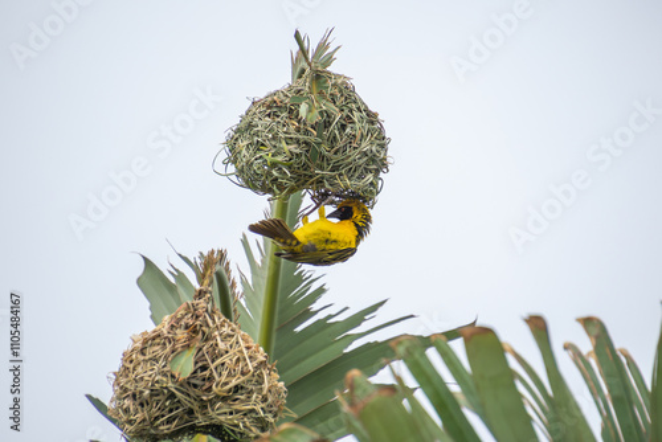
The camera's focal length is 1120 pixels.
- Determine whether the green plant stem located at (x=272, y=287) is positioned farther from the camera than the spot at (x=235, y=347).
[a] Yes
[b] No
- a
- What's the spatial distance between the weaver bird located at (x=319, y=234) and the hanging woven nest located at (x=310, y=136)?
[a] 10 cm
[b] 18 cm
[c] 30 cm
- a
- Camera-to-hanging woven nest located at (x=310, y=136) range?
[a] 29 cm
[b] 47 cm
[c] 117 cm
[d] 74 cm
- c
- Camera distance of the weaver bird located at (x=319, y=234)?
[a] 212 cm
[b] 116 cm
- b
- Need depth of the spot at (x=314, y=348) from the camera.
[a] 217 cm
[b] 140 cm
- b
